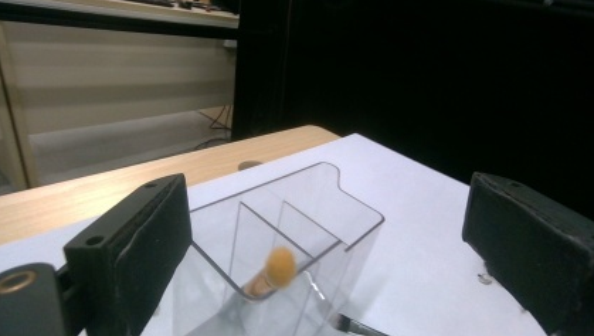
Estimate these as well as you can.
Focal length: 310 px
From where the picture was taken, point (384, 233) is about 34.3 cm away.
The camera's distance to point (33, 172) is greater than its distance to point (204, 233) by 103.6 cm.
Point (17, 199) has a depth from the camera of 29.9 cm.
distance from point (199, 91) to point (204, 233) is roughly 159.2 cm
